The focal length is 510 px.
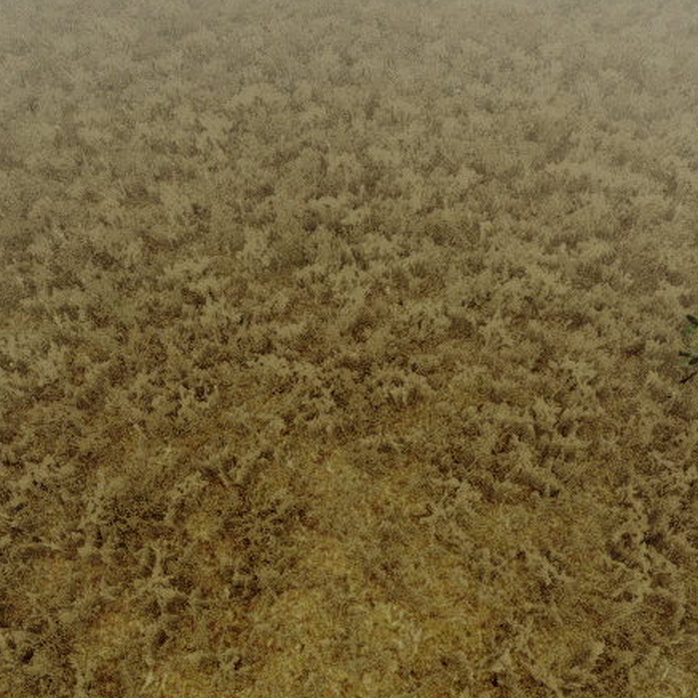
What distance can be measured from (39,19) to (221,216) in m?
9.02

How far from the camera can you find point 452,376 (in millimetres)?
6999

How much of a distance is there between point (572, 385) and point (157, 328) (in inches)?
230

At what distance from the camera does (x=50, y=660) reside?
15.3 feet

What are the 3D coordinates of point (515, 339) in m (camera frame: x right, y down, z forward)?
(2.39, -0.12, 7.38)

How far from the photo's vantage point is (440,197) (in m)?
9.21

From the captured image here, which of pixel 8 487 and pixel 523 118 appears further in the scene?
pixel 523 118

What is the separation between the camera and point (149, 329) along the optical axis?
6983 mm

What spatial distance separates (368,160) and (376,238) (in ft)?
7.20

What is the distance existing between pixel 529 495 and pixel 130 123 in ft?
34.4

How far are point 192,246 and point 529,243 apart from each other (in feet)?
17.5

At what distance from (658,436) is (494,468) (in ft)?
7.13

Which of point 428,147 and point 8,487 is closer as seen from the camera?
point 8,487

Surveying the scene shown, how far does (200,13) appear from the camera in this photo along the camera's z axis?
1367 centimetres

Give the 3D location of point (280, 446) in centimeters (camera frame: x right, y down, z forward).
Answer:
(-82, 118, 606)

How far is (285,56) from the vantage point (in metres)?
11.2

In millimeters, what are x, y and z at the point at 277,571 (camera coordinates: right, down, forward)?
(-698, 2167, 4856)

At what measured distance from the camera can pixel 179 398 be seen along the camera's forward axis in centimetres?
679

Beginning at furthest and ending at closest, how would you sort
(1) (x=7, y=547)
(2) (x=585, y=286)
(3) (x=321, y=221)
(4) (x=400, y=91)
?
1. (4) (x=400, y=91)
2. (3) (x=321, y=221)
3. (2) (x=585, y=286)
4. (1) (x=7, y=547)

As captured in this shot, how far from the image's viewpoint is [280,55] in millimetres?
11656

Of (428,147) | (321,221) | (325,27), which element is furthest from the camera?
(325,27)

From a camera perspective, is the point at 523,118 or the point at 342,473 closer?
the point at 342,473

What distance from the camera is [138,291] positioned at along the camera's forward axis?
301 inches
